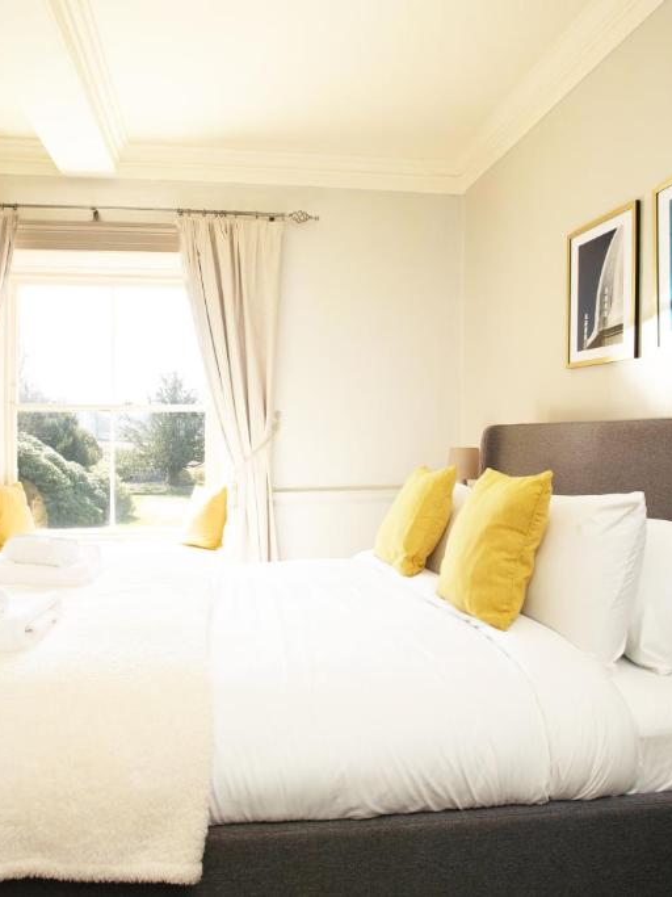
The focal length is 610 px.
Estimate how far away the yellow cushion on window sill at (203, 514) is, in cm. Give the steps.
Opposite edges: (221, 485), (207, 550)
Actual size ≈ 39.7 cm
Apparent size = sqrt((221 - 207)^2 + (550 - 485)^2) = 66 px
Distance from the camera = focal length * actual size / apparent size = 610 * 39.7 / 66 = 366.9 cm
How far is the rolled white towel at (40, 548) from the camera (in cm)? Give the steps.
Opposite edges: (3, 545), (78, 554)
Actual size ≈ 28.3 cm
Apparent size = sqrt((78 - 3)^2 + (554 - 545)^2) = 76 px
Distance from the camera = focal length * actual size / apparent size = 610 * 28.3 / 76 = 227.1 cm
